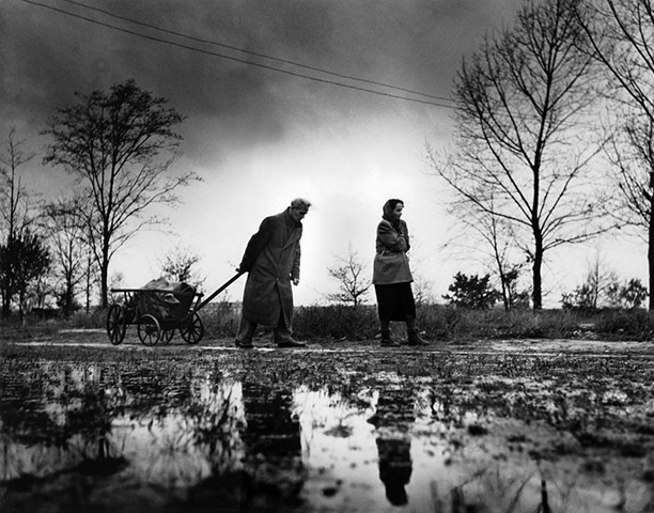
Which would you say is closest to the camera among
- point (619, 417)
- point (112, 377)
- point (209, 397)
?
point (619, 417)

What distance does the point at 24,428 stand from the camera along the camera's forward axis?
243 cm

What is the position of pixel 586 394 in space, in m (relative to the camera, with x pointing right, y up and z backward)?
(1.35, -0.72, -3.24)

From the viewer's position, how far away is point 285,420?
8.50 feet

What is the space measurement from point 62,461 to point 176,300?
957 centimetres

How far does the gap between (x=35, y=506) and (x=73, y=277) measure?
39.4 metres

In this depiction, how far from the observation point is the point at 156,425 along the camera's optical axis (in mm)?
2449

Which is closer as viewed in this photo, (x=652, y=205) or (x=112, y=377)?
(x=112, y=377)

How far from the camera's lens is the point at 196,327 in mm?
12062

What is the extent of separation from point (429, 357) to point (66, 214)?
2194cm

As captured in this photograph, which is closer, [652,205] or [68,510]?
[68,510]

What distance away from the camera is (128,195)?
24672 mm

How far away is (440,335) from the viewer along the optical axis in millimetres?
11391

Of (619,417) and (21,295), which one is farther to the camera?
(21,295)

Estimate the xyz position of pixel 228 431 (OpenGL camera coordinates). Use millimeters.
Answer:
(-370, -654, -2326)

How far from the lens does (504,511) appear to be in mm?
1335

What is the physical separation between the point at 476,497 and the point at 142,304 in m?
10.5

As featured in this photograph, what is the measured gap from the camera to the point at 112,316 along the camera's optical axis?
12.1 metres

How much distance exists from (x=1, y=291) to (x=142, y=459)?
33980 millimetres

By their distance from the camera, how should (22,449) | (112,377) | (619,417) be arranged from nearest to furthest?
(22,449) → (619,417) → (112,377)

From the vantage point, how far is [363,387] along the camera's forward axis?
12.4 ft

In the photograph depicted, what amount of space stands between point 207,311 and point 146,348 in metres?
7.80

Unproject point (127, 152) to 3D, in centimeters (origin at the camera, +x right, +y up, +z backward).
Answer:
(-793, 414, -2470)
